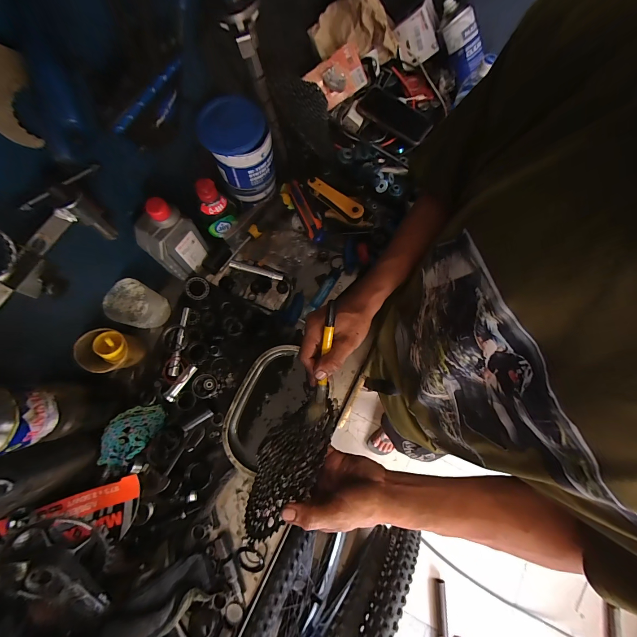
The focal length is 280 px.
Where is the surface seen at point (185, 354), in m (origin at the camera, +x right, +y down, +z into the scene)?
(-0.236, 0.064, 0.505)

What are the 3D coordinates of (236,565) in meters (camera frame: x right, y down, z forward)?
(-0.131, 0.392, 0.451)

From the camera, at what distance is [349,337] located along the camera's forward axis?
14.47 inches

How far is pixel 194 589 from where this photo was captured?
421 millimetres

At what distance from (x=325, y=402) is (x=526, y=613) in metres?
1.630

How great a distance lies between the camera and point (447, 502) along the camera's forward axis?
1.064 ft

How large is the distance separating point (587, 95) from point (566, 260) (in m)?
0.089

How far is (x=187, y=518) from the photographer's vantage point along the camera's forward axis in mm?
472

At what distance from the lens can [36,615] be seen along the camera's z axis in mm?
391

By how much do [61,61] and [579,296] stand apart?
0.458 m

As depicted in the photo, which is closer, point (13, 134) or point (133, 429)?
point (13, 134)

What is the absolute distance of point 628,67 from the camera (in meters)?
0.142

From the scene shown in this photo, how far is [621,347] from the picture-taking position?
153mm

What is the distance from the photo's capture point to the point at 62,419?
364 mm

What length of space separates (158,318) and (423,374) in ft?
1.518

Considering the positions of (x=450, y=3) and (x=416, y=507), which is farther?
(x=450, y=3)

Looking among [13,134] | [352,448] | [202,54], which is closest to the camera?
[13,134]

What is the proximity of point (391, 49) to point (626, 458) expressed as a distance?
29.44 inches

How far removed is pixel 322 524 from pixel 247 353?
12.22 inches

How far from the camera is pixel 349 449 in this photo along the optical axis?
130.1 centimetres

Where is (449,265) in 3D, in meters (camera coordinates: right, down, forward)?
(0.124, -0.050, 0.270)

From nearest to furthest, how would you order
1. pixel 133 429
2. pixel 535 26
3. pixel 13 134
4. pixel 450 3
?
pixel 535 26
pixel 13 134
pixel 133 429
pixel 450 3

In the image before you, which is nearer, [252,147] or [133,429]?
[252,147]
